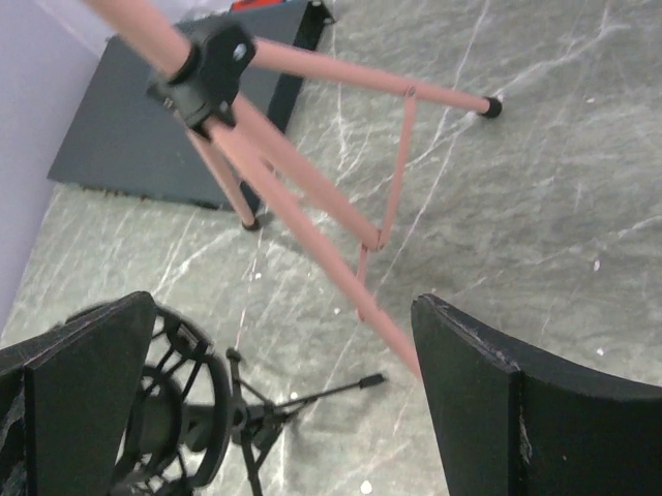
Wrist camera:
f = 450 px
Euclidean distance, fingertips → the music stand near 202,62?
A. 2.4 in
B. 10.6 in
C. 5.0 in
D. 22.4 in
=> C
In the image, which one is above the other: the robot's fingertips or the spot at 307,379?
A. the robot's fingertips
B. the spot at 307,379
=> A
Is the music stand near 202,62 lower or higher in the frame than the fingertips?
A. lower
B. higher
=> B
